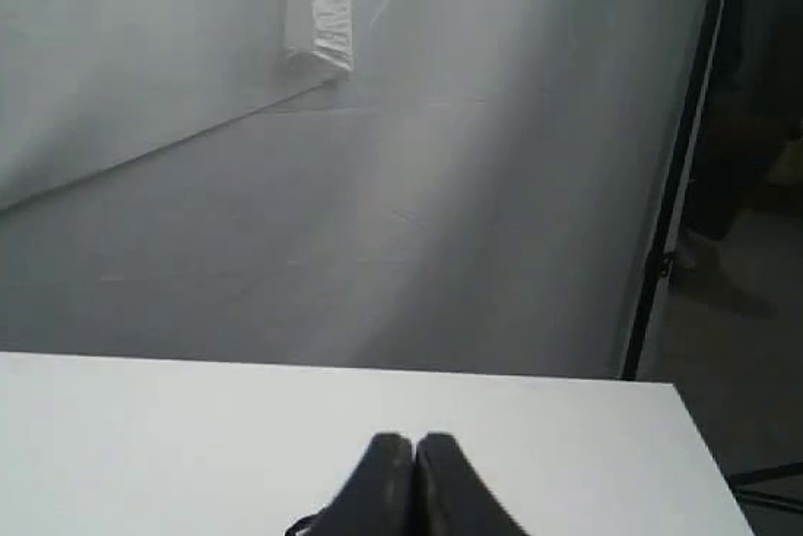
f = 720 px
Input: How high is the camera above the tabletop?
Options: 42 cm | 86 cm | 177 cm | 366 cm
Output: 42 cm
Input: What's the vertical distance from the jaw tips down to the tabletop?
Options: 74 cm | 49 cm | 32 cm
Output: 32 cm
